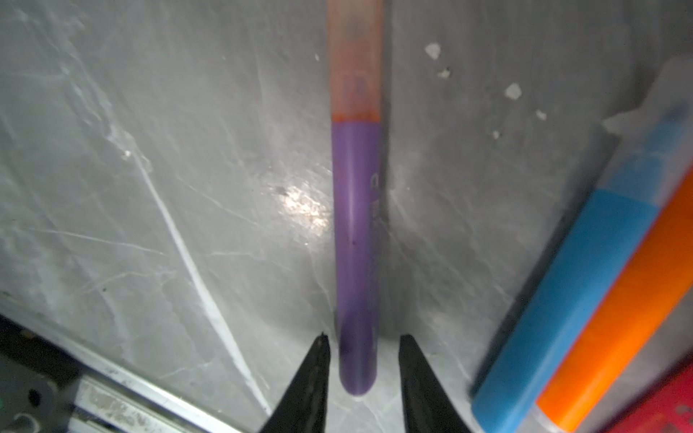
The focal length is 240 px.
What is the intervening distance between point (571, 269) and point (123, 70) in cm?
16.3

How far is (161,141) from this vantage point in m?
0.090

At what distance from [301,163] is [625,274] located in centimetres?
11.0

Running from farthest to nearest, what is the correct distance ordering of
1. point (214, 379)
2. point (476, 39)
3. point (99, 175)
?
point (214, 379), point (99, 175), point (476, 39)

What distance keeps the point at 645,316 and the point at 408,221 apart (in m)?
0.079

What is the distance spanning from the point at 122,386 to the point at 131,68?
0.143 meters

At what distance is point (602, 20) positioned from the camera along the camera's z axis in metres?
0.069

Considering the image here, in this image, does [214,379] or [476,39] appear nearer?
[476,39]

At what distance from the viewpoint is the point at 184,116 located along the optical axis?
0.284 ft

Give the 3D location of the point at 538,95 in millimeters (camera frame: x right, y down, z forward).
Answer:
(54, -33, 75)

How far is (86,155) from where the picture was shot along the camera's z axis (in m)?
0.094

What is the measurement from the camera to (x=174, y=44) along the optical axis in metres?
0.081

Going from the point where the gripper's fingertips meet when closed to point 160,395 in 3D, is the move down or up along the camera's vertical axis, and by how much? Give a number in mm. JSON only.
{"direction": "down", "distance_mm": 37}

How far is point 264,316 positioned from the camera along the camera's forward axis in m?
0.106

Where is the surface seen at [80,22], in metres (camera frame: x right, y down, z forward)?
(-0.095, -0.058, 0.082)

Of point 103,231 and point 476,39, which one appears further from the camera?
point 103,231

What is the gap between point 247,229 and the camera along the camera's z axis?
9.6 centimetres

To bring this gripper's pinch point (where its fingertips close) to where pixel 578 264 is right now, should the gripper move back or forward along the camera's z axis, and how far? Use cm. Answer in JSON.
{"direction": "back", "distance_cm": 1.8}

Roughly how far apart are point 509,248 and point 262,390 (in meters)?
0.125

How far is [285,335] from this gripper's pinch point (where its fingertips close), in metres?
0.035

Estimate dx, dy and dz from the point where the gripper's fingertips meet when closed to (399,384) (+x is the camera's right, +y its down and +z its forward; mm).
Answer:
(17, 23, 14)

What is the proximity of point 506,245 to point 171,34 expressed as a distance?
0.133 meters

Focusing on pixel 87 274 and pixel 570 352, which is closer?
pixel 570 352

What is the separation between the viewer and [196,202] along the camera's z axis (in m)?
0.095

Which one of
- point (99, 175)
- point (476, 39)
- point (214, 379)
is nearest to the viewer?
point (476, 39)

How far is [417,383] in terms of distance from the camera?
0.228ft

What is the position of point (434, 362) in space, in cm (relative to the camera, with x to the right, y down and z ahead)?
(3.0, 6.1, 10.3)
